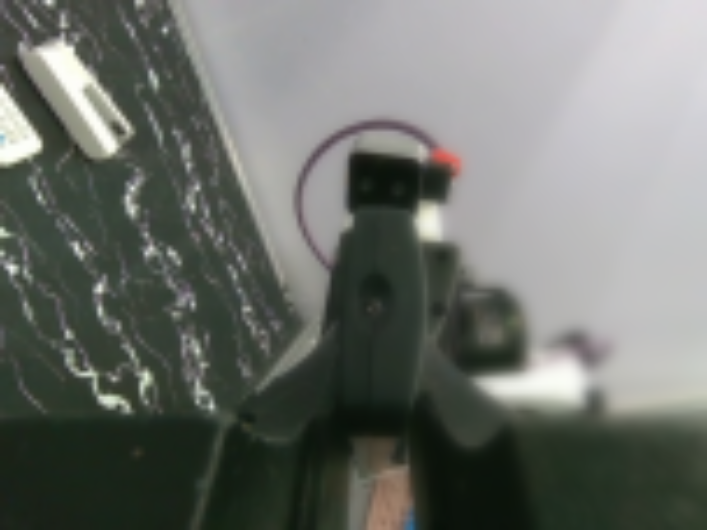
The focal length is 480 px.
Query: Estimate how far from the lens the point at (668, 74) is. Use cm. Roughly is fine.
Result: 62 centimetres
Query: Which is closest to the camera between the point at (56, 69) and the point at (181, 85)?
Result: the point at (56, 69)
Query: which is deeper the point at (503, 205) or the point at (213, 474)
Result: the point at (503, 205)
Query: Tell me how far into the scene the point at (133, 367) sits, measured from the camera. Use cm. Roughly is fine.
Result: 48 centimetres
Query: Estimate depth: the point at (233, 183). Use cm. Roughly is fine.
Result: 74 centimetres
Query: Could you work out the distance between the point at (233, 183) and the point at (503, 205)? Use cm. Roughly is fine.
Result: 42 centimetres
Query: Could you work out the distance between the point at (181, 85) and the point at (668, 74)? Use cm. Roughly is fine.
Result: 67 centimetres
